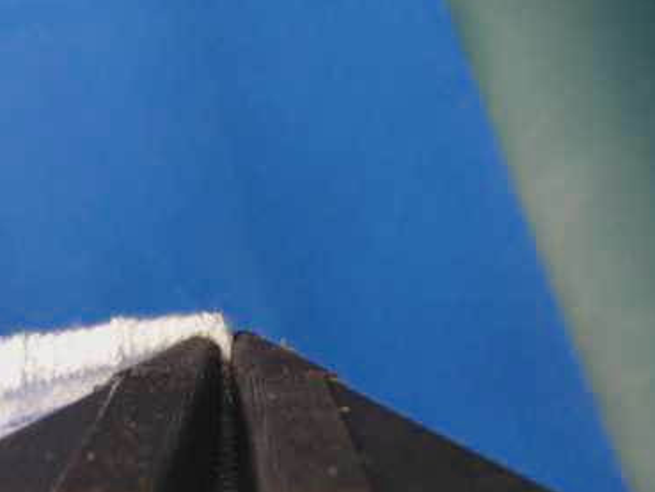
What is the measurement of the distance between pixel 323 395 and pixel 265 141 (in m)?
0.269

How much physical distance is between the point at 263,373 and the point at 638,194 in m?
0.311

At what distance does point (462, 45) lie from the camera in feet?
1.399

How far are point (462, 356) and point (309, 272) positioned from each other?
54 millimetres

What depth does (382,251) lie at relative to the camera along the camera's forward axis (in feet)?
1.225

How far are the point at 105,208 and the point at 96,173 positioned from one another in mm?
13

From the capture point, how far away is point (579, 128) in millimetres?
420

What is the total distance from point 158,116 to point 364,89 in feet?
0.239

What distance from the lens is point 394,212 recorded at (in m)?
0.382

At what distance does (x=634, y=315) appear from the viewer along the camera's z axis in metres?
0.390

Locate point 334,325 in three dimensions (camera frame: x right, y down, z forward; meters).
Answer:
(0.002, 0.025, 0.356)

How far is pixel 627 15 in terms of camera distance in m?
0.449

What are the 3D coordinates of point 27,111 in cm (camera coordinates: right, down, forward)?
(-9.5, -4.3, 36.4)

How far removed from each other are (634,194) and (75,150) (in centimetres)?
19.3

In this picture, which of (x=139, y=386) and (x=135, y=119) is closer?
(x=139, y=386)

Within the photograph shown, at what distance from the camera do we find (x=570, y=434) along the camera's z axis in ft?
1.181

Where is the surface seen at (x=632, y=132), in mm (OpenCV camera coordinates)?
(109, -40, 426)

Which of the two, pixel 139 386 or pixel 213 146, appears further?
pixel 213 146

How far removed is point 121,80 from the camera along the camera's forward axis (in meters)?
0.377

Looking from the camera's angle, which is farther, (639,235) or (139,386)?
(639,235)

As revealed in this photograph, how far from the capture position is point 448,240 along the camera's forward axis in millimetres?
382
